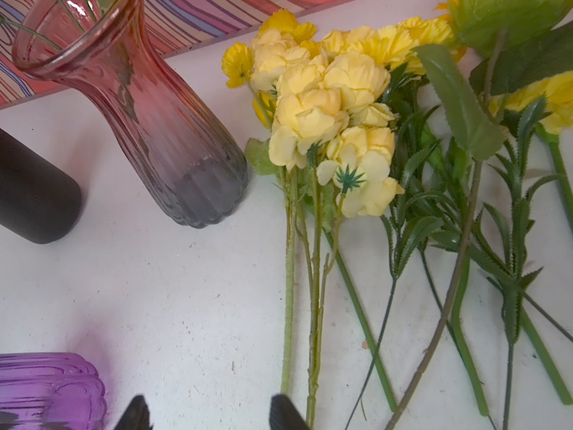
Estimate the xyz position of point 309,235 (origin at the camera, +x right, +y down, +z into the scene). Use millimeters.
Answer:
(17, 18, 326)

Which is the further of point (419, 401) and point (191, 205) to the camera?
point (191, 205)

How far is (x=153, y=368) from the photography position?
0.30 m

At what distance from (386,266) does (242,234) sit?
0.439 feet

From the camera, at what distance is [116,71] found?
0.20 m

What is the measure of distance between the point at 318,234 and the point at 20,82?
0.69 meters

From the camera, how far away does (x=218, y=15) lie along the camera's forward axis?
49.2 centimetres

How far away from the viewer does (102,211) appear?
1.304ft

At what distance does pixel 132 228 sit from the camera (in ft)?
1.23

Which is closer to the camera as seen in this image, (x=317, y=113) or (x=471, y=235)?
(x=317, y=113)

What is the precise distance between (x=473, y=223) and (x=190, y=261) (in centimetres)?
24.3

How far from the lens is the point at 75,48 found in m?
0.17

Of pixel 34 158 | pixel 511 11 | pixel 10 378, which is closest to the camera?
pixel 10 378

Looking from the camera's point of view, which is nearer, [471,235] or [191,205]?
[471,235]

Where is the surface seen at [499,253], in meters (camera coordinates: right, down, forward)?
(0.152, 0.028, 0.292)

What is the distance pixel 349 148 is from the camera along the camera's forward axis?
0.27m

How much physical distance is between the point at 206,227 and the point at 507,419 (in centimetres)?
27.1

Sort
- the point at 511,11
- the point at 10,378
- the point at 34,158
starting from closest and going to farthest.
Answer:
the point at 10,378 < the point at 511,11 < the point at 34,158

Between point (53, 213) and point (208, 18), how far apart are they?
1.153 ft

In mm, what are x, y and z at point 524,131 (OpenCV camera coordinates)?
(164, -55, 288)

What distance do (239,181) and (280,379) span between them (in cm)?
17.5

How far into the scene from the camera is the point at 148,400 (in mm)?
285

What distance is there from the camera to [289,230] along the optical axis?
1.062 feet
